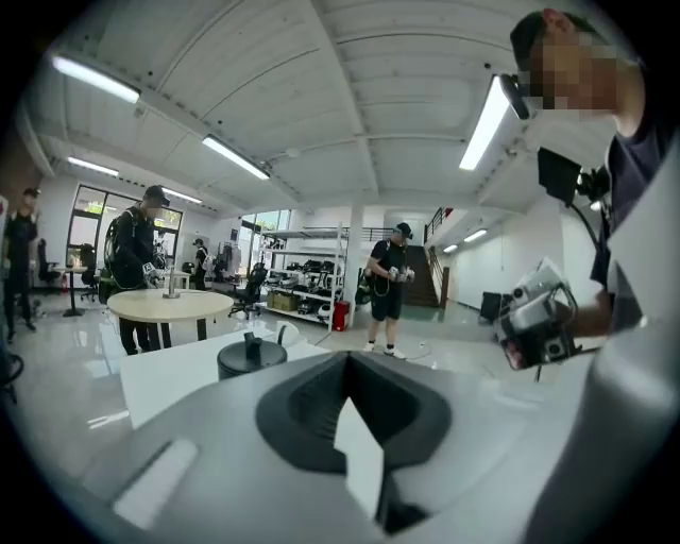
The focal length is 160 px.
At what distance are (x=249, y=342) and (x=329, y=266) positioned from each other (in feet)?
9.188

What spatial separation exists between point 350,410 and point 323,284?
262.7 cm

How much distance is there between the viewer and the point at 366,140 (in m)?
1.643

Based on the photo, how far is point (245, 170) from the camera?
2547 mm

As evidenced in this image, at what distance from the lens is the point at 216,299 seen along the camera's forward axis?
1.156 metres

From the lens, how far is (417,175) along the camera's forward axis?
2432 mm

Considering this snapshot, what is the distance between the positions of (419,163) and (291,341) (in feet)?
9.364

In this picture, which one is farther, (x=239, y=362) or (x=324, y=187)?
(x=324, y=187)

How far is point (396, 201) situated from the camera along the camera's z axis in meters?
3.015

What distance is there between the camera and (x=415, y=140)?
1.670 meters

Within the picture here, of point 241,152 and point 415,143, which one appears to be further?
point 241,152

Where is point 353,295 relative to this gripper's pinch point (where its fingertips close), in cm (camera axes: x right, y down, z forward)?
(20.2, 44.6, 313.6)

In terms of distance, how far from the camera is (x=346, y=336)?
2644 mm

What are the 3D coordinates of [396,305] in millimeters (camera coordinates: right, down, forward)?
(668, 423, 1917)

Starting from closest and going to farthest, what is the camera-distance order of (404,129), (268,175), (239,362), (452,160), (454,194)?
(239,362) → (404,129) → (452,160) → (268,175) → (454,194)

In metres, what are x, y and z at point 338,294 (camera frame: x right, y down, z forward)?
(-0.093, 0.476, 3.233)

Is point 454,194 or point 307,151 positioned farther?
point 454,194

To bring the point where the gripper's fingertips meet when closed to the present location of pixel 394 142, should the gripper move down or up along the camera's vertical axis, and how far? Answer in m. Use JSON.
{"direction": "up", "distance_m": 1.805}

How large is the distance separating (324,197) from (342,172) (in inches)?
36.33

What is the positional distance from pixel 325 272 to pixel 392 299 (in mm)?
1381

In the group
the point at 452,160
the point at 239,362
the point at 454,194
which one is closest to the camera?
the point at 239,362

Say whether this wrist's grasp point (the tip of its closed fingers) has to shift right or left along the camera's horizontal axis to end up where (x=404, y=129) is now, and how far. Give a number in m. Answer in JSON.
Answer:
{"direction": "right", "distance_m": 0.742}

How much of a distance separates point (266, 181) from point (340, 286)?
103.49 inches

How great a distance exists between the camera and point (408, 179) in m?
2.585

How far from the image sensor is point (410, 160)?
2092 mm

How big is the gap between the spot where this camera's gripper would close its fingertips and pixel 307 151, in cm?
284.0

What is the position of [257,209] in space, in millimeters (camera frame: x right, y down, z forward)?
(-2434, -1763, 4111)
